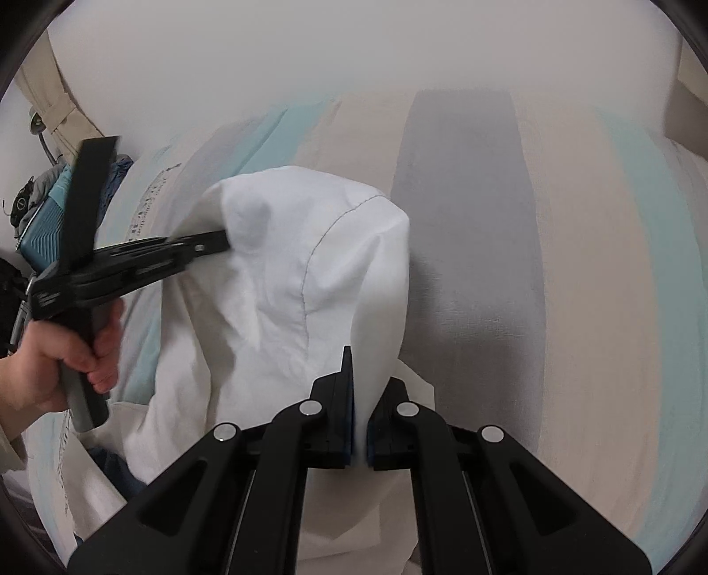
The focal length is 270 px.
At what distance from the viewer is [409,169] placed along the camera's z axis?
25.1 cm

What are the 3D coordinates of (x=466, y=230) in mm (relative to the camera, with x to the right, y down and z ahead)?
(86, -47, 207)

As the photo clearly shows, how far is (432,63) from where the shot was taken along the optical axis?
0.309 meters

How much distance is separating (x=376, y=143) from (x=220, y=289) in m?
0.230

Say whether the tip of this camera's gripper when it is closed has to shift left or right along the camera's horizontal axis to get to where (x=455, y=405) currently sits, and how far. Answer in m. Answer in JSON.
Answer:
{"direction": "right", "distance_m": 0.058}

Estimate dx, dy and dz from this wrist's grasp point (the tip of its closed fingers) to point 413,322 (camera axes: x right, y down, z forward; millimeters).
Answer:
(35, -14, 56)

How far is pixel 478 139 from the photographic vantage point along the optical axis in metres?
0.247

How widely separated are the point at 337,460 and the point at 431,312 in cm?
13.7

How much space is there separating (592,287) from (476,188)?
0.134 metres

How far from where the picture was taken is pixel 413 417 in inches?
2.84

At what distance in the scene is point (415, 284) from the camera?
19.8 centimetres

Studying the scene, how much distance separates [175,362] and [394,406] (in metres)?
0.179

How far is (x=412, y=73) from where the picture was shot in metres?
0.332

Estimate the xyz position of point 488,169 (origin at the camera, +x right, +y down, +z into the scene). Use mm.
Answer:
(124, -116, 226)

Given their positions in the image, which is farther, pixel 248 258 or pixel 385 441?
pixel 248 258

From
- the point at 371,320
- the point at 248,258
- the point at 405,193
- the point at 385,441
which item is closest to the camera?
the point at 385,441

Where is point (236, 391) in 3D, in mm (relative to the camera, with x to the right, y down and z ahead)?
(-92, 76, 179)

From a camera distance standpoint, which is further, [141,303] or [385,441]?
[141,303]

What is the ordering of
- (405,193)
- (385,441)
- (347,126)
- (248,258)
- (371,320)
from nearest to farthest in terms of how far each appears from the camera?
(385,441)
(371,320)
(248,258)
(405,193)
(347,126)

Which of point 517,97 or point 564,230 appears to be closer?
point 564,230

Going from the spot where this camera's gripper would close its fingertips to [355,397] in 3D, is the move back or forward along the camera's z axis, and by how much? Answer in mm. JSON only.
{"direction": "back", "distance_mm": 43}

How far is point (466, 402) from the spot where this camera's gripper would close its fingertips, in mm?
76

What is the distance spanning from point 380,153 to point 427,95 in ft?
0.487

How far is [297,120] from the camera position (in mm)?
366

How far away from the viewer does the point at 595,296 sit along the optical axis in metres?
0.152

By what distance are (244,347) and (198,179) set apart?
0.341 meters

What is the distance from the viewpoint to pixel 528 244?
18.6 centimetres
